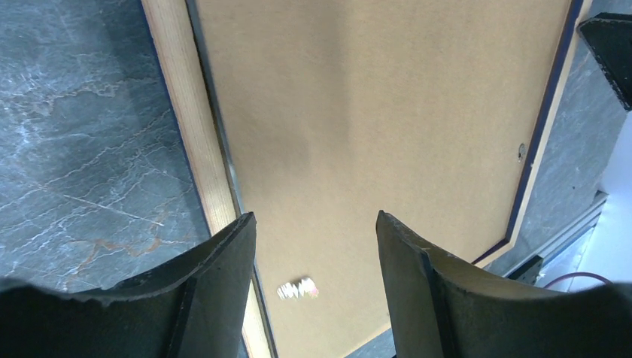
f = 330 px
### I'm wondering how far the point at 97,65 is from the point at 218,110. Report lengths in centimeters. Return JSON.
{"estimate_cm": 5.0}

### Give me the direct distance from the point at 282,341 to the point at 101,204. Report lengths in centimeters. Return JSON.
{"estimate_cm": 16.3}

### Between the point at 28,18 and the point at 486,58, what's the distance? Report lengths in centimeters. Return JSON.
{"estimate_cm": 26.1}

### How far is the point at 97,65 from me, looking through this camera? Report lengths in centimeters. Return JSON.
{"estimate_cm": 13.4}

